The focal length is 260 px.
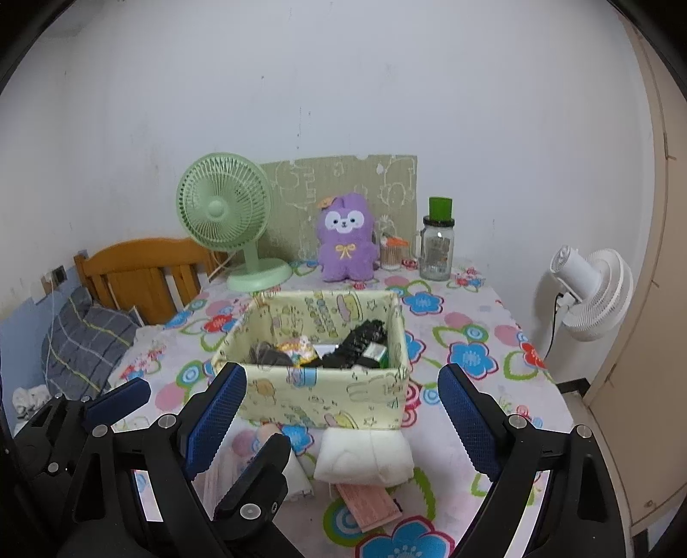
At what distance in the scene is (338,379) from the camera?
224 millimetres

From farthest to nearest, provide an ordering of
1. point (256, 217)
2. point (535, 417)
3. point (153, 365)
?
point (256, 217) → point (153, 365) → point (535, 417)

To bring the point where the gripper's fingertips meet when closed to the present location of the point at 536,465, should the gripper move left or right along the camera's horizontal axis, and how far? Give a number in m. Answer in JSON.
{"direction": "right", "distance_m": 0.053}

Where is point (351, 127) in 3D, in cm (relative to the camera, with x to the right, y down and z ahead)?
(2.5, -41.4, 56.4)

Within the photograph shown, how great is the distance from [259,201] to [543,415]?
58.5 cm

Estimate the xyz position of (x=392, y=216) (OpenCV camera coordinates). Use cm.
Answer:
(13.3, -20.2, 66.5)

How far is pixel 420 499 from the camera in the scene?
18.7 cm

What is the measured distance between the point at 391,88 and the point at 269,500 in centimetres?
73.9

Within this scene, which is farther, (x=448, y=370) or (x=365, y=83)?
(x=365, y=83)

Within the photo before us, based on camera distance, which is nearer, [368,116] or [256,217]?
[256,217]

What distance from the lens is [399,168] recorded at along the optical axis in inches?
23.77

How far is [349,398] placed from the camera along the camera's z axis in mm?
235

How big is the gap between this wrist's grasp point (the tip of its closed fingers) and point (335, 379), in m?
0.102

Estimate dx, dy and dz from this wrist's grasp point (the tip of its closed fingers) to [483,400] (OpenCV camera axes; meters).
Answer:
(0.050, 0.002, -0.049)

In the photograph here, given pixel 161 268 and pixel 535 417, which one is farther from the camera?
pixel 161 268

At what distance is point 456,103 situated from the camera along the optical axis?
0.495 meters

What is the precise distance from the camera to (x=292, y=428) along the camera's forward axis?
27.6 centimetres

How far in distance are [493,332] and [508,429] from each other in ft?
1.300

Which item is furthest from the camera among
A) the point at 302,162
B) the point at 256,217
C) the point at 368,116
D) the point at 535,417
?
the point at 302,162

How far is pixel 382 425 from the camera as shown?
0.256 metres

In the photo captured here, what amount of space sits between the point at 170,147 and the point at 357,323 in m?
0.776

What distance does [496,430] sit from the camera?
0.213ft

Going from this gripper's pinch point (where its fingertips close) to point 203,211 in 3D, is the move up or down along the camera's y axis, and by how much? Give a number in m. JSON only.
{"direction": "up", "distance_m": 0.201}

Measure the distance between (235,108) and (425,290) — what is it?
0.683m

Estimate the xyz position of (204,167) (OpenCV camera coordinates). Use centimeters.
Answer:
(-26.8, -24.8, 42.6)

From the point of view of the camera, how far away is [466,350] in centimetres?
36.8

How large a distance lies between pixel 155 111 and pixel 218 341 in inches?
30.63
